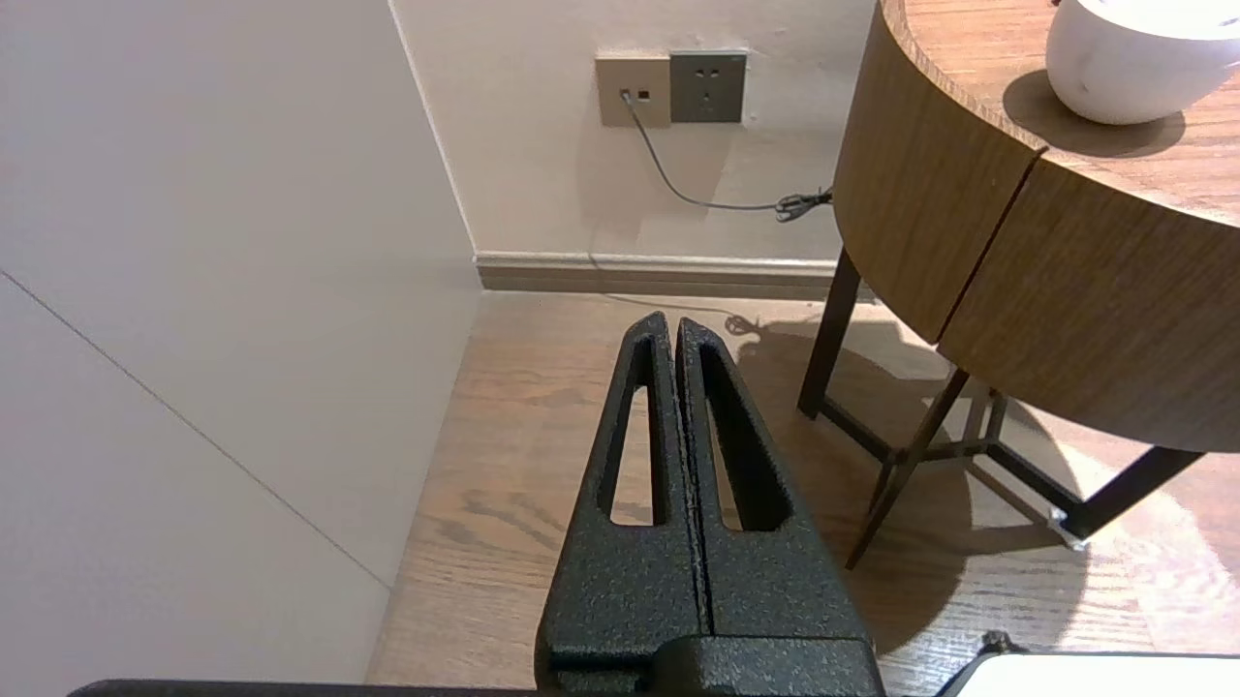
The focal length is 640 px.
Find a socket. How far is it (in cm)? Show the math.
Pixel: (708, 71)
Endpoints: (670, 86), (743, 86)
Size in pixels = 743 - 670 = 73 px
True size ≈ 8.2 cm
Depth = focal length * true size / size in pixels = 640 * 8.2 / 73 = 71.9 cm
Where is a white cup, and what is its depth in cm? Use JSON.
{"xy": [1143, 54], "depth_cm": 27.1}
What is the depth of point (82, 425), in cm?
37.0
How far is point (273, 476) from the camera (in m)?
0.54
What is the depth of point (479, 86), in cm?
76.1
